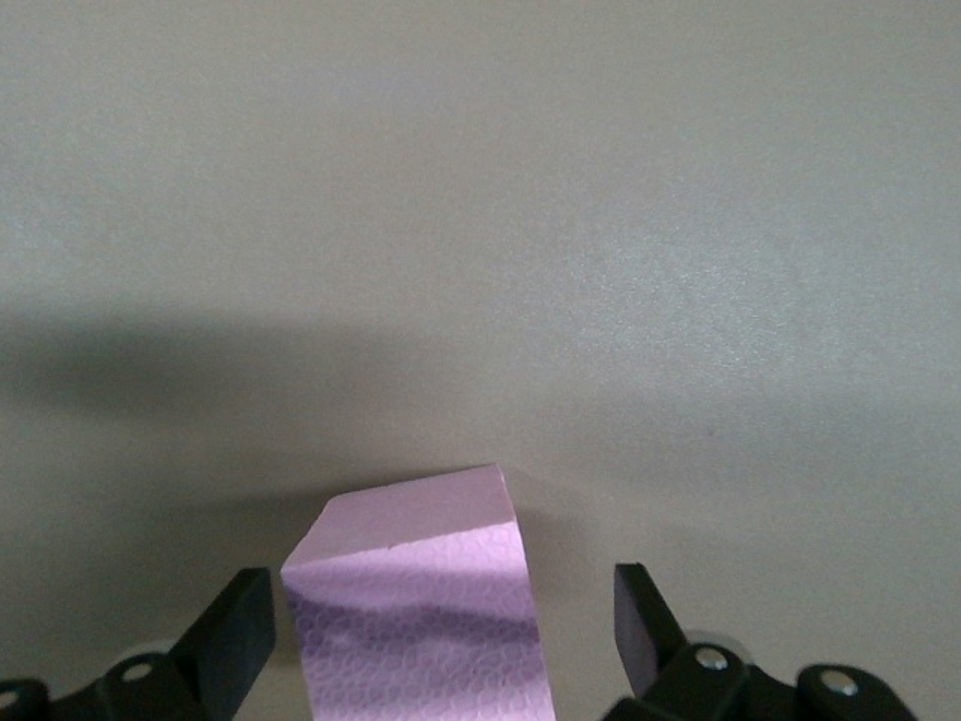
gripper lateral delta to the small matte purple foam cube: 8 mm left
